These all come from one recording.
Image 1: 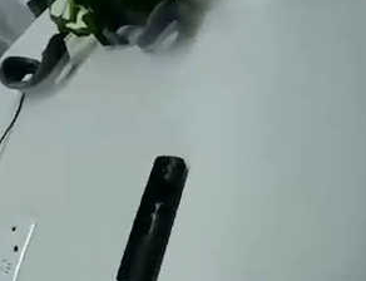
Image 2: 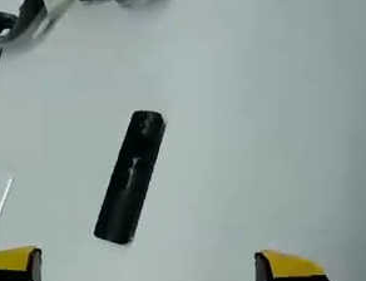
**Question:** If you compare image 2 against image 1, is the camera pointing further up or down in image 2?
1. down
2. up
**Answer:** 1

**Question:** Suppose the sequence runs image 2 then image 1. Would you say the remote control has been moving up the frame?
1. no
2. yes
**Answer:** 1

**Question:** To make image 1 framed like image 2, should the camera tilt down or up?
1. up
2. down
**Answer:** 2

